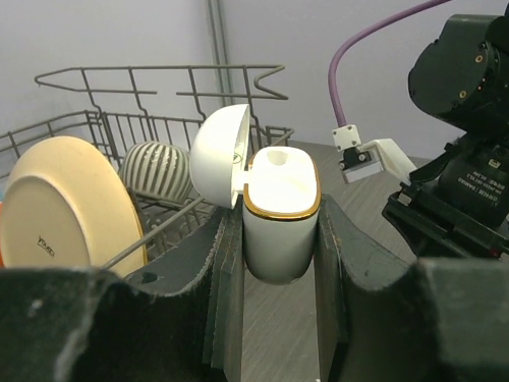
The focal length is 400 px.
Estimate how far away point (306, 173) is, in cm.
12.7
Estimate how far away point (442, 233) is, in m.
0.289
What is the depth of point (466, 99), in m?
0.233
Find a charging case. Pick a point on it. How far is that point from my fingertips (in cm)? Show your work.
Where the fingertips would meet: at (281, 202), depth ~ 14.9 cm
Charging case: at (279, 185), depth ~ 12.0 cm
Forward = object depth - fingertip depth = 12.0 - 14.9 = -2.9 cm
Right of the fingertips ~ 0.0 cm
Down from the fingertips ~ -0.8 cm
Straight-line distance = sqrt(forward**2 + right**2 + down**2) = sqrt((-2.9)**2 + 0.0**2 + (-0.8)**2) = 3.0 cm
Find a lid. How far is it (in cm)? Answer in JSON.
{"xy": [220, 148], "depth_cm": 10.8}
